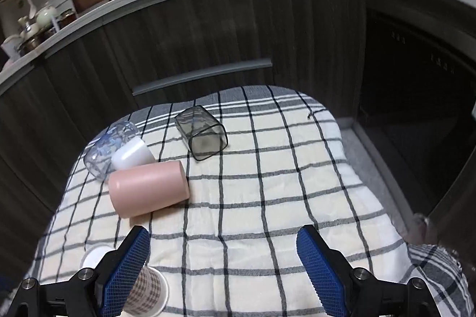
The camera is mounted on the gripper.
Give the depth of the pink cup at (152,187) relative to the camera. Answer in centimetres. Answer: 28.8 centimetres
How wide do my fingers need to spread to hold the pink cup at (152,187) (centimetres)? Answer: 6.6 centimetres
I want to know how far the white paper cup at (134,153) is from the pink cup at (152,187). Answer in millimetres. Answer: 89 millimetres
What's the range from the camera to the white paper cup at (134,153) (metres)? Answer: 0.342 metres
